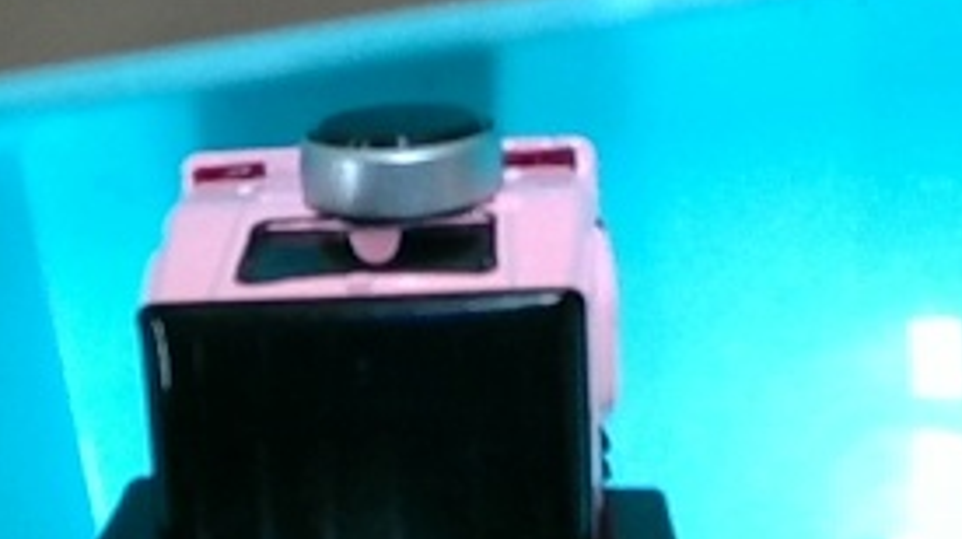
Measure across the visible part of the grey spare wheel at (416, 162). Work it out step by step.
Actual span: about 2.1 cm
Edge pixels: (302, 162), (501, 162)
Apparent span = 501 - 302 = 199 px
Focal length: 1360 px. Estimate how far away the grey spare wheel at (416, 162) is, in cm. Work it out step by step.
Distance = focal length * actual span / apparent span = 1360 * 2.1 / 199 = 14.4 cm
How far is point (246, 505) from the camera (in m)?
0.134
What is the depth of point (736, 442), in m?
0.253
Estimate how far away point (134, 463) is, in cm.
26.3
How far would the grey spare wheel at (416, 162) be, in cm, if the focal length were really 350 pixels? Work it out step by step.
Distance = focal length * actual span / apparent span = 350 * 2.1 / 199 = 3.7 cm
